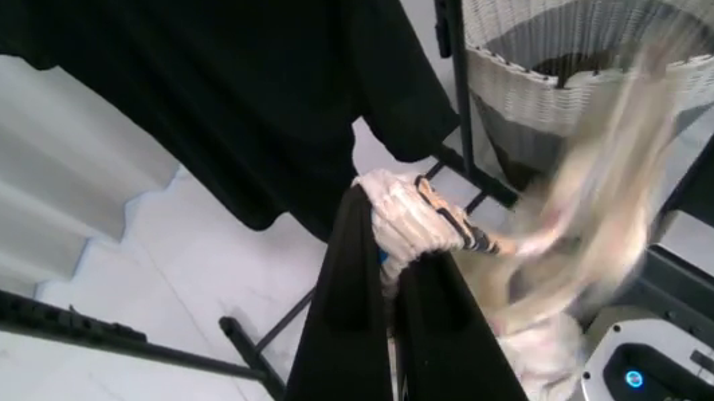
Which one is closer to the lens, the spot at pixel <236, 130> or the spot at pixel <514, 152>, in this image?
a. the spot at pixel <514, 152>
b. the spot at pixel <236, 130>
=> b
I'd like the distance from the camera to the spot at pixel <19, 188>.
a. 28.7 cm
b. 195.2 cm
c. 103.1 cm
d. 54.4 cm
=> c
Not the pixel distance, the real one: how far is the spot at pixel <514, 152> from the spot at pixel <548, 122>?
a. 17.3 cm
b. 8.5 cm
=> a
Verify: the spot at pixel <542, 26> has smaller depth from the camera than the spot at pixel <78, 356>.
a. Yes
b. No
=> a
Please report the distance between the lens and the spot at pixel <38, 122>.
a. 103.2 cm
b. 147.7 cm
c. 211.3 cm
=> a
